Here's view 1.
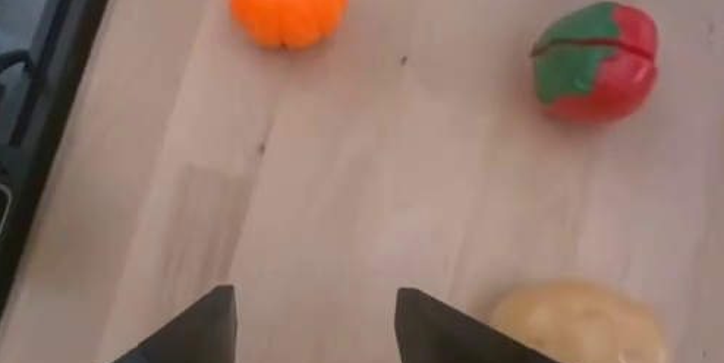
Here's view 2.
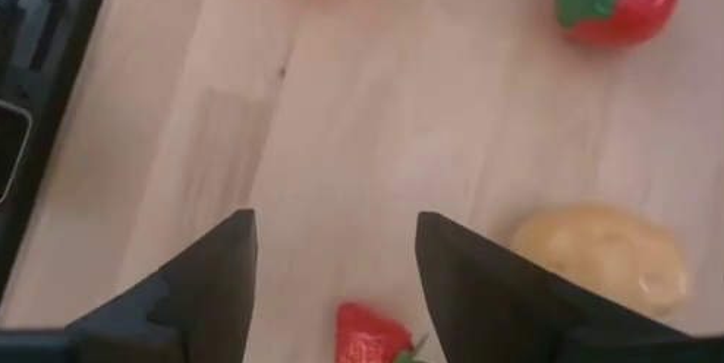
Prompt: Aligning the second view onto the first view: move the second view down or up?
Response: down

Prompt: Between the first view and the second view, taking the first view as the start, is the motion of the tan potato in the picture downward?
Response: no

